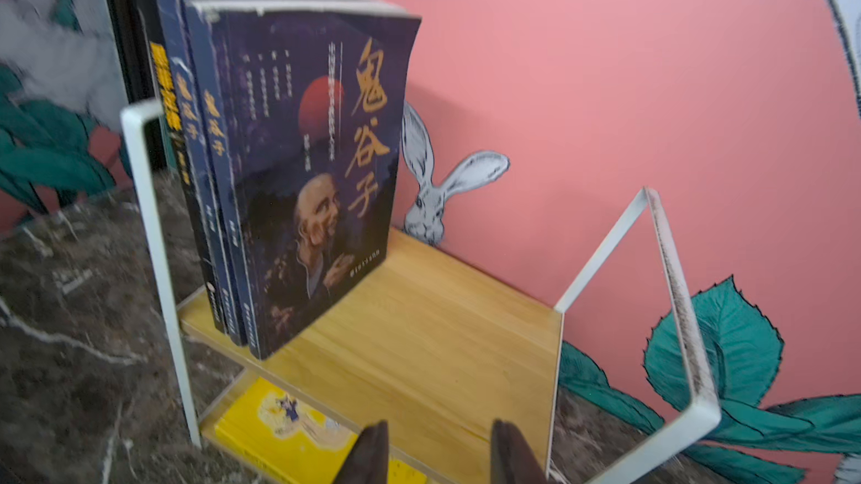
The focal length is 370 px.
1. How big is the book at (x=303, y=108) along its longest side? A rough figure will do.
208mm
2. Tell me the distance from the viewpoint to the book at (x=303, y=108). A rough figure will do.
215mm
